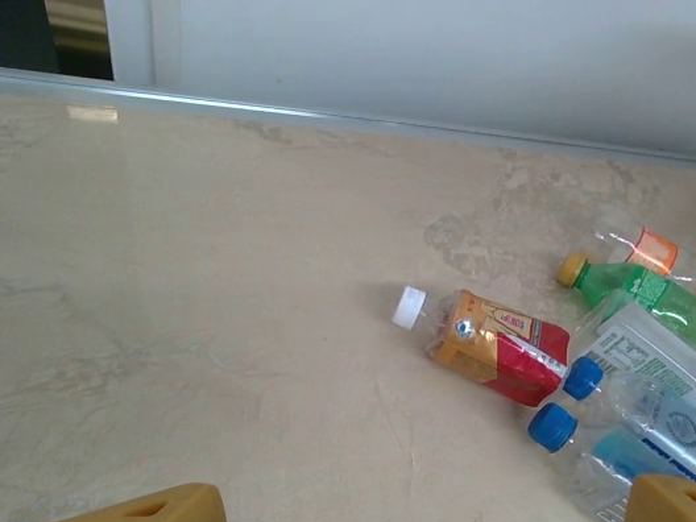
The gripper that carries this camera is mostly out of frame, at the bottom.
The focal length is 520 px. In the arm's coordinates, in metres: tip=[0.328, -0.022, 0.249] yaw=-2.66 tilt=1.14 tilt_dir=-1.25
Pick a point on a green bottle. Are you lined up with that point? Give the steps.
Green bottle: at (692, 317)
Going straight down, the gripper lands: below the image
Offset right in the image ≈ 0.316 m
Offset up in the image ≈ 0.247 m
Image right, in the arm's axes = (cos(yaw), sin(yaw)) = (cos(-2.66), sin(-2.66)) = (-0.886, -0.463)
Image up, in the arm's axes = (-sin(yaw), cos(yaw)) = (0.463, -0.886)
Move = offset right · image right + offset up · image up = 0.316 · (-0.886, -0.463) + 0.247 · (0.463, -0.886) = (-0.166, -0.365) m
New position = tip + move = (0.328, -0.022) + (-0.166, -0.365) = (0.162, -0.387) m
Length of the move = √((-0.166)² + (-0.365)²) = 0.401 m
Lined up (within 0.02 m)? 0.401 ≥ 0.02, so no
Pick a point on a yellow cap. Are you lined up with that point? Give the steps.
Yellow cap: at (570, 270)
Going straight down, the gripper lands: below the image
Offset right in the image ≈ 0.219 m
Offset up in the image ≈ 0.298 m
Image right, in the arm's axes = (cos(yaw), sin(yaw)) = (cos(-2.66), sin(-2.66)) = (-0.886, -0.463)
Image up, in the arm's axes = (-sin(yaw), cos(yaw)) = (0.463, -0.886)
Move = offset right · image right + offset up · image up = 0.219 · (-0.886, -0.463) + 0.298 · (0.463, -0.886) = (-0.056, -0.365) m
New position = tip + move = (0.328, -0.022) + (-0.056, -0.365) = (0.272, -0.387) m
Length of the move = √((-0.056)² + (-0.365)²) = 0.369 m
Lined up (within 0.02 m)? 0.369 ≥ 0.02, so no
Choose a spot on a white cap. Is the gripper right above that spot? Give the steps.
White cap: at (409, 309)
Going straight down, the gripper lands: below the image
Offset right in the image ≈ 0.057 m
Offset up in the image ≈ 0.200 m
Image right, in the arm's axes = (cos(yaw), sin(yaw)) = (cos(-2.66), sin(-2.66)) = (-0.886, -0.463)
Image up, in the arm's axes = (-sin(yaw), cos(yaw)) = (0.463, -0.886)
Move = offset right · image right + offset up · image up = 0.057 · (-0.886, -0.463) + 0.200 · (0.463, -0.886) = (0.042, -0.204) m
New position = tip + move = (0.328, -0.022) + (0.042, -0.204) = (0.370, -0.226) m
Length of the move = √(0.042² + (-0.204)²) = 0.208 m
Lined up (within 0.02 m)? 0.208 ≥ 0.02, so no
